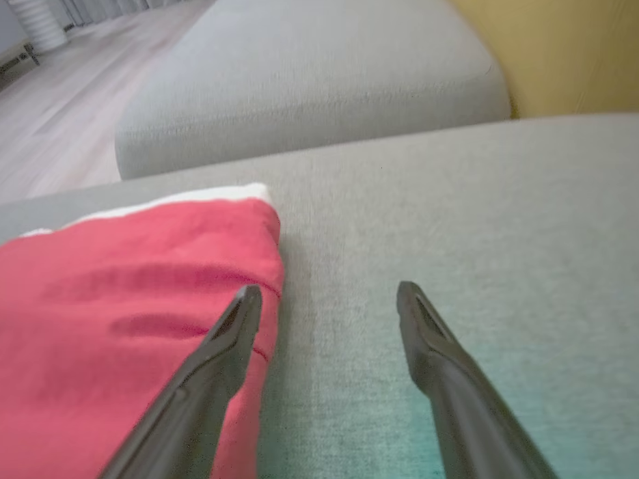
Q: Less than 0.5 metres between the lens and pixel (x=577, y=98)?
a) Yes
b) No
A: a
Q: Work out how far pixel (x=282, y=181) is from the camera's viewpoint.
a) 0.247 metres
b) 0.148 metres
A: a
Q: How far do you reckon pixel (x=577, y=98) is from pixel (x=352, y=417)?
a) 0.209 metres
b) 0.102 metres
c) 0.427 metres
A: c
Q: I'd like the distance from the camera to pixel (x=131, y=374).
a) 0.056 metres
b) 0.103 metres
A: b
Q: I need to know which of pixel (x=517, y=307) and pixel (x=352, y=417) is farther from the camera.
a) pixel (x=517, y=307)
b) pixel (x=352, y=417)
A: a
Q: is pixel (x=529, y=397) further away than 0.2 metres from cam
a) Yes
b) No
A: b
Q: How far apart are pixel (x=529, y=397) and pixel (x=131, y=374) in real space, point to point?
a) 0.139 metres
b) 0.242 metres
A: a
